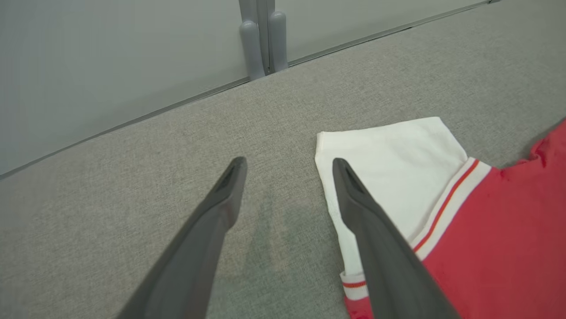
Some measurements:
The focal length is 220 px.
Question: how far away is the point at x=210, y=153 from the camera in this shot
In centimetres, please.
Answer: Roughly 20.2 centimetres from the viewpoint.

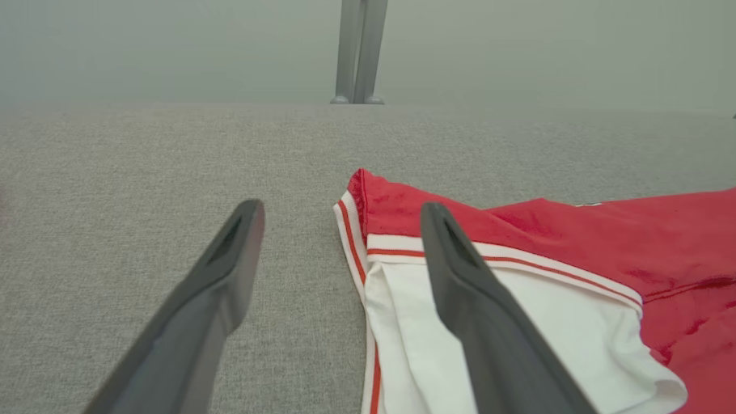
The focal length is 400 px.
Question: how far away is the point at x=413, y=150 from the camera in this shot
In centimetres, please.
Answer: Roughly 37.4 centimetres from the viewpoint.

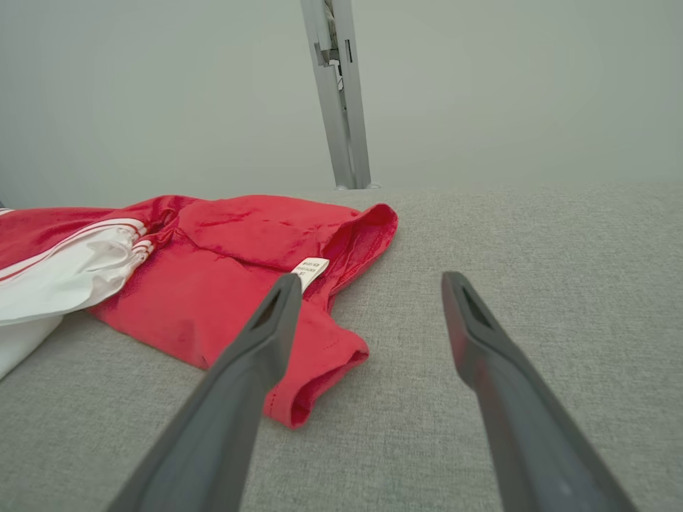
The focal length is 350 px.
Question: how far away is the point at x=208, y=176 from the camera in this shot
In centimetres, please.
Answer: Roughly 81.1 centimetres from the viewpoint.

